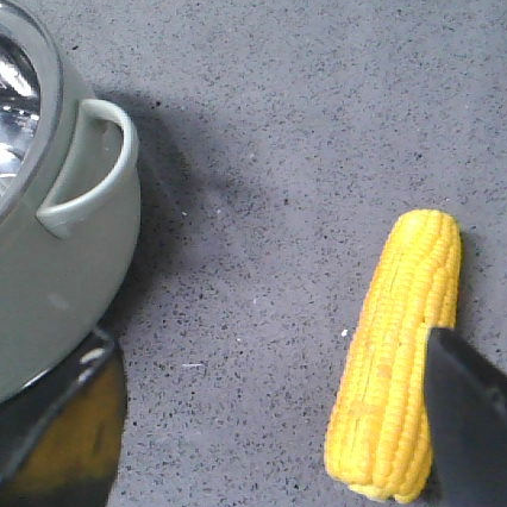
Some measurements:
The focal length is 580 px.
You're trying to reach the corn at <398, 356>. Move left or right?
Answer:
right
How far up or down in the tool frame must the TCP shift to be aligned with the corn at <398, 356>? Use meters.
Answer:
0.097m down
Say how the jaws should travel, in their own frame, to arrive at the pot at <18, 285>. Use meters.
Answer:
0.121m left; 0.062m down; 0.156m forward
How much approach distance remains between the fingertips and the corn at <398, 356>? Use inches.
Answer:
5.7in
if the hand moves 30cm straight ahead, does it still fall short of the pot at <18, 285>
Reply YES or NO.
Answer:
NO
